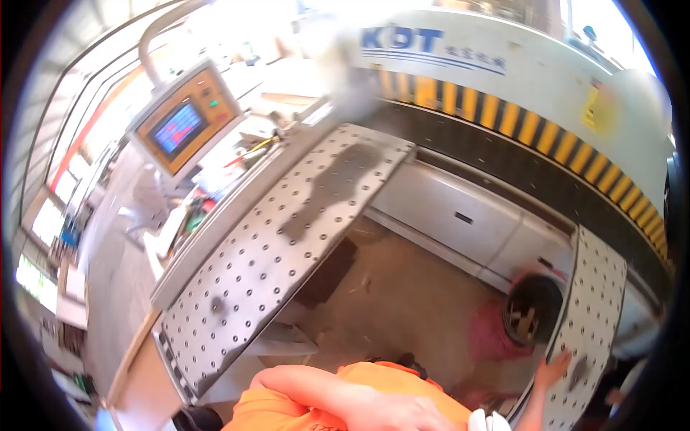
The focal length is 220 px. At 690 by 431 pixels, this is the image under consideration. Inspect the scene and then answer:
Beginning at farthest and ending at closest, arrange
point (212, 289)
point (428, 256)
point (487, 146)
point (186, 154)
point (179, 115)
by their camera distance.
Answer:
1. point (428, 256)
2. point (487, 146)
3. point (212, 289)
4. point (186, 154)
5. point (179, 115)

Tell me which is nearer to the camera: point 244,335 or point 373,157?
point 244,335

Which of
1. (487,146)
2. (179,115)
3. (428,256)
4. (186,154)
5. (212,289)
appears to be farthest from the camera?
(428,256)

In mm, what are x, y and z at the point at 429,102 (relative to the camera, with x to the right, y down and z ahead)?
(415, -532, 954)

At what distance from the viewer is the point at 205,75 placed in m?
0.550

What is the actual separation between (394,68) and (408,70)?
74mm

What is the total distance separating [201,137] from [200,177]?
653mm

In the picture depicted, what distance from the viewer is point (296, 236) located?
0.736m

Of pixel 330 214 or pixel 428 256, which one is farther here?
pixel 428 256

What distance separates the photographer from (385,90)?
1.067 meters

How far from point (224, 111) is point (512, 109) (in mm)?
1148

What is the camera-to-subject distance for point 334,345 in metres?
1.320

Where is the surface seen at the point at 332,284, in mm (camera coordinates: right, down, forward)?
(-100, 546, 1529)

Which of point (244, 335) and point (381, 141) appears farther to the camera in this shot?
point (381, 141)

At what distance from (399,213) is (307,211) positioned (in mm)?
678

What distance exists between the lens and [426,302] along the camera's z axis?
1239mm

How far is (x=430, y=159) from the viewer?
87.1 centimetres

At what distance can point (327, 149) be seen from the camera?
0.966 metres

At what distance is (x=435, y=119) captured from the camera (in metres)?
1.023

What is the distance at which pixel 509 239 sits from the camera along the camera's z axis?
30.60 inches

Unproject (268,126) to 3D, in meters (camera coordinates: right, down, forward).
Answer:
(-0.605, -0.641, 1.557)

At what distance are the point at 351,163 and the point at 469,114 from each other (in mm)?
621

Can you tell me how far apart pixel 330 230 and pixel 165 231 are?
1.067 meters
